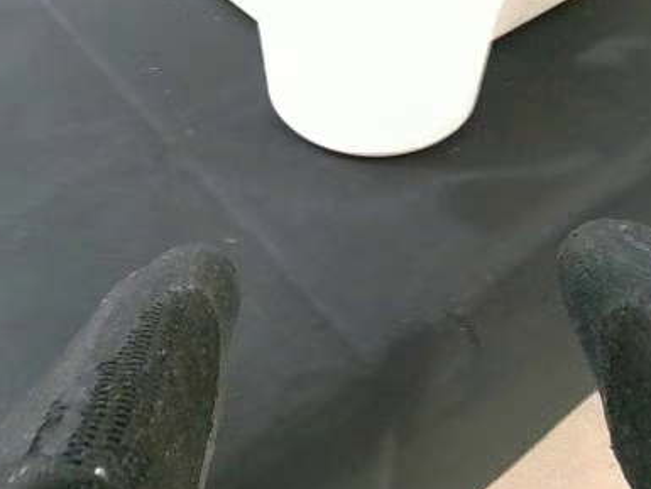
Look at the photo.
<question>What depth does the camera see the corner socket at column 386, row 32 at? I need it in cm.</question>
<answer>15.8 cm</answer>
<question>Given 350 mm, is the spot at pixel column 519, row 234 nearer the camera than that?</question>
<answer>yes</answer>
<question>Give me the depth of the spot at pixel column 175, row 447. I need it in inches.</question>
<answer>3.0 in</answer>
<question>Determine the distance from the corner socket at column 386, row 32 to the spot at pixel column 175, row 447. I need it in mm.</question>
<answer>113 mm</answer>
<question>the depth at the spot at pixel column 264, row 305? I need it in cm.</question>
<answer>16.4 cm</answer>
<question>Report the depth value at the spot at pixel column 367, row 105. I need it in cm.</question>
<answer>17.8 cm</answer>
